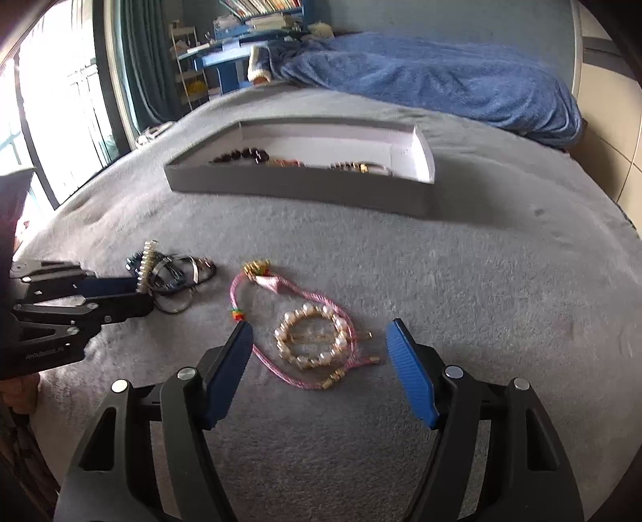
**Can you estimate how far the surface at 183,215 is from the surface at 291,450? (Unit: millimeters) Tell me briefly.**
230 millimeters or so.

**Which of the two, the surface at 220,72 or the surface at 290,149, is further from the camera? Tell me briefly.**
The surface at 220,72 is deeper.

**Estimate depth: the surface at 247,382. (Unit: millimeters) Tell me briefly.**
It's about 113 millimeters away.

